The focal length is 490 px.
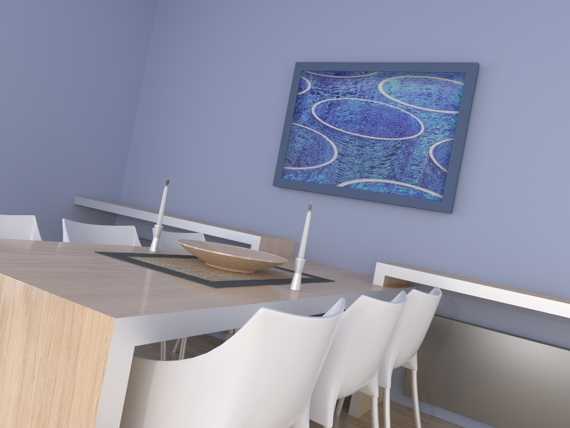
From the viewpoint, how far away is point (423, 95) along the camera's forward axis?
306 centimetres

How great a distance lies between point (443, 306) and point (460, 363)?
0.34m

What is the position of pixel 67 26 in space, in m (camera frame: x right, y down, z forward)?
(-1.64, -1.41, 3.71)

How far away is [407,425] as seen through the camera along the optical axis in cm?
268

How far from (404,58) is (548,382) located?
208cm

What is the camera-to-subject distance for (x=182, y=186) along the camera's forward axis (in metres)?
4.05

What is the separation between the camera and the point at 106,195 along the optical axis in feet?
14.0

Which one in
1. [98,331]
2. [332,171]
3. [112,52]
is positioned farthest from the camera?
[112,52]

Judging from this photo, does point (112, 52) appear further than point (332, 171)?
Yes

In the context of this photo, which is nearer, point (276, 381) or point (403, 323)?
point (276, 381)

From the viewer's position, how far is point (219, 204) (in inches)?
151

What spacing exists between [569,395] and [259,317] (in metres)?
2.23

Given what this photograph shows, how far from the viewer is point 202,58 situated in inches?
161

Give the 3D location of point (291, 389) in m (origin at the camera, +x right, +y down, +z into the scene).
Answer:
(0.01, 0.41, 1.15)

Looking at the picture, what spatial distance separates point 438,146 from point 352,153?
56cm

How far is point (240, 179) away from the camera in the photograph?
3765 millimetres

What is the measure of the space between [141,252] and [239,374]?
4.04 ft

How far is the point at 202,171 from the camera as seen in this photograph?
13.0 feet

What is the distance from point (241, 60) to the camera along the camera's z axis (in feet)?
12.7

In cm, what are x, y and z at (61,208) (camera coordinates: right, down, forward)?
(-177, -4, 391)

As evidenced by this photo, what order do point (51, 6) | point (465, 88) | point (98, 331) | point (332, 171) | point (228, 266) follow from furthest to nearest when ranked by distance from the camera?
point (51, 6), point (332, 171), point (465, 88), point (228, 266), point (98, 331)

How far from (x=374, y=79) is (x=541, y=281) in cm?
158
